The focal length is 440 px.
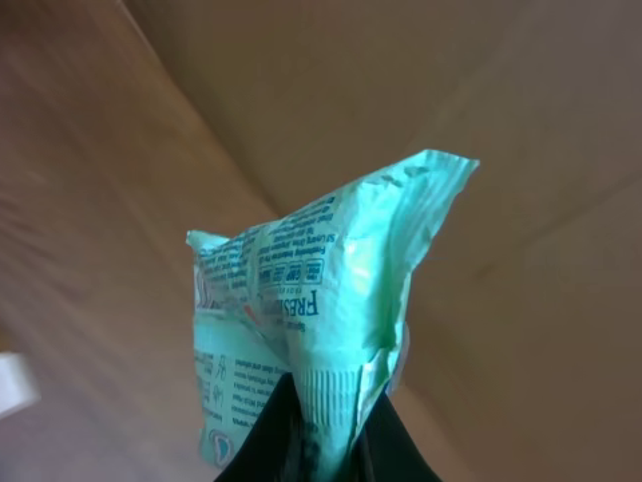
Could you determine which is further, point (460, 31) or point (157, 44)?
point (157, 44)

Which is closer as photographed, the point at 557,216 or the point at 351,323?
the point at 351,323

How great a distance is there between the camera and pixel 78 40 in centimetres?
59.2

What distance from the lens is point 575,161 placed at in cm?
33.4

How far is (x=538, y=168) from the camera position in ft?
1.164

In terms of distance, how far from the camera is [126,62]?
0.607 meters

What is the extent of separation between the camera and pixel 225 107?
60.9 cm

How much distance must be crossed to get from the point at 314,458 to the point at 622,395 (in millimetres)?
416

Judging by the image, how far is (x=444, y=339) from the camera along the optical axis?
490mm

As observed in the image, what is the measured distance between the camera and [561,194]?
1.152 feet

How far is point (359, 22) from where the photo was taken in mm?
417

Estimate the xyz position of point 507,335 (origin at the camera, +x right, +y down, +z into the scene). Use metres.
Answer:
(0.190, 0.096, 0.432)

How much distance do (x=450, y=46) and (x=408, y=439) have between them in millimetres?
373

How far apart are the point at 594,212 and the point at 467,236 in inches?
4.55

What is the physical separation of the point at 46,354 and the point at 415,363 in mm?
391

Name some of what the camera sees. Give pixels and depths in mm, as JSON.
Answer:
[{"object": "crinkled mint-green plastic packet", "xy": [308, 315], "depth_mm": 81}]

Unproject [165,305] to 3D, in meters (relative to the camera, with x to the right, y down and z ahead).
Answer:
(-0.159, 0.067, 0.451)

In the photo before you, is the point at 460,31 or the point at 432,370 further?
the point at 432,370
